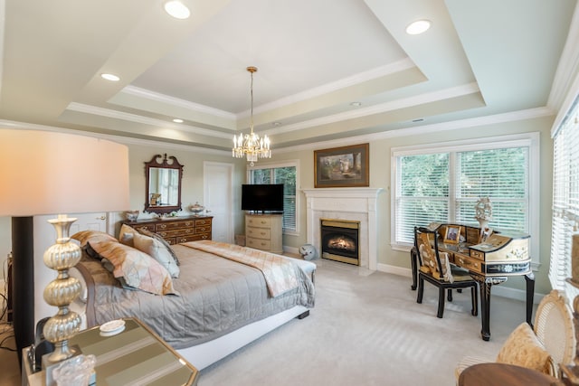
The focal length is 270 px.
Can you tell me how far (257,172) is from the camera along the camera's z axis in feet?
22.7

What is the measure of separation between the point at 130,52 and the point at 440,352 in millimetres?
3719

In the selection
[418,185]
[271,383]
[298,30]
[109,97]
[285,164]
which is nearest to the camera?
[271,383]

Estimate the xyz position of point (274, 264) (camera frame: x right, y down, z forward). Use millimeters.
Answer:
(-157, 752, 2828)

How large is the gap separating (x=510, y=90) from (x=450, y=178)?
1543 millimetres

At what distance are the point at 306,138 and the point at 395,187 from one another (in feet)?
5.89

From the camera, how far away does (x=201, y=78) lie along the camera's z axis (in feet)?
11.4

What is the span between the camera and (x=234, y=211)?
682cm

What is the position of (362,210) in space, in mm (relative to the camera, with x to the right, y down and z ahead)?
(1335, 315, 4930)

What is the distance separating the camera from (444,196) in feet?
13.5

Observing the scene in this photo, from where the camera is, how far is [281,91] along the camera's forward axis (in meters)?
3.93

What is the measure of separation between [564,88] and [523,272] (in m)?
1.74

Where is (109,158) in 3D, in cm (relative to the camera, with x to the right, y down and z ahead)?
(-72, -14, 108)

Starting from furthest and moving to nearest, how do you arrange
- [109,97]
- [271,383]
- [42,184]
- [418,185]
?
[418,185], [109,97], [271,383], [42,184]

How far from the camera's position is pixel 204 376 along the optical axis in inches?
81.4

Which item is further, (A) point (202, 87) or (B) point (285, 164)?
(B) point (285, 164)

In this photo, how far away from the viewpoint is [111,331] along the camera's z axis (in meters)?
1.50

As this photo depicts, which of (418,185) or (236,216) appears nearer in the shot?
(418,185)

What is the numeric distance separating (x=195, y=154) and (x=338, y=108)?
11.5ft

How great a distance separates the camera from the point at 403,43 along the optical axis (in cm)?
228

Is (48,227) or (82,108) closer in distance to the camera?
(48,227)

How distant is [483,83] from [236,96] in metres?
3.09

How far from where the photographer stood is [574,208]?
2.18 meters
